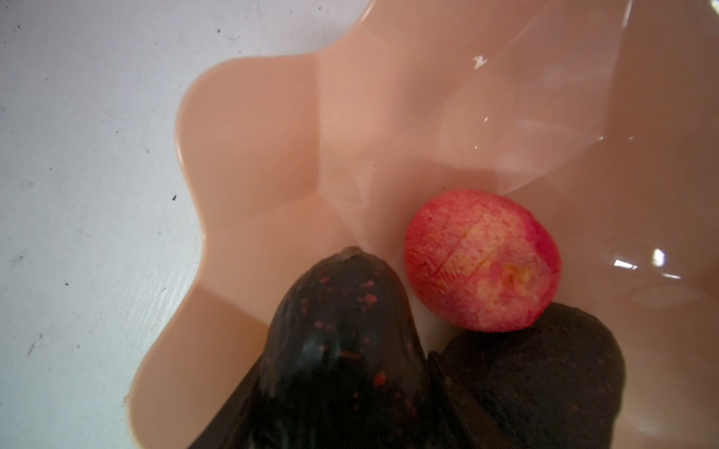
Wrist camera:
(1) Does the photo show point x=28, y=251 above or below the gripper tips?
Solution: above
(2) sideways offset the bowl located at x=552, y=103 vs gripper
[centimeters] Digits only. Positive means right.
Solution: +8.5
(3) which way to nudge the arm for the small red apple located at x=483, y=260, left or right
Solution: right
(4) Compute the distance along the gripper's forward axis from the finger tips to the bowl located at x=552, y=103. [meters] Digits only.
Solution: 0.049
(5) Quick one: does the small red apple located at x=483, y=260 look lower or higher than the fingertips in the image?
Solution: higher
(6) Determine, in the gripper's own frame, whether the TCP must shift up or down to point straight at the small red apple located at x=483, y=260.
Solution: up
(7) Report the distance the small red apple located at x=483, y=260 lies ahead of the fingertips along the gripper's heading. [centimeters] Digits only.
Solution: 1.2
